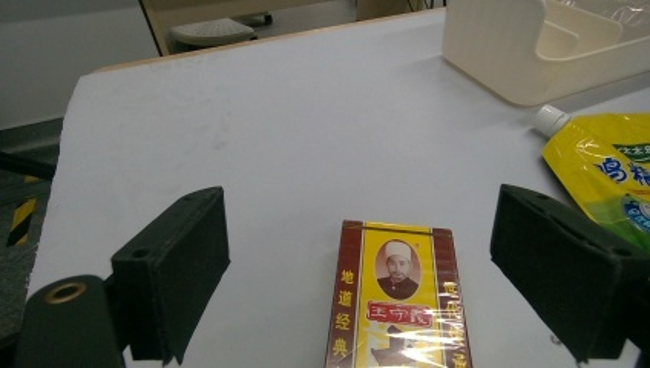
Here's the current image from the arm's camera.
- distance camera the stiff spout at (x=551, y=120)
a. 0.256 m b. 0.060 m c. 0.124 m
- a
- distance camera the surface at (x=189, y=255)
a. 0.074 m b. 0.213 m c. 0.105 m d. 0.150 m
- a
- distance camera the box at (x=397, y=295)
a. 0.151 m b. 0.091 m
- a
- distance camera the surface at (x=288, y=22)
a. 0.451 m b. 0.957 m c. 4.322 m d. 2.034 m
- d
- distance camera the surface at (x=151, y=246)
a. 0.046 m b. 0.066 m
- b
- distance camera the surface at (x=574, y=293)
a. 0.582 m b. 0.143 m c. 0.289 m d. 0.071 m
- d
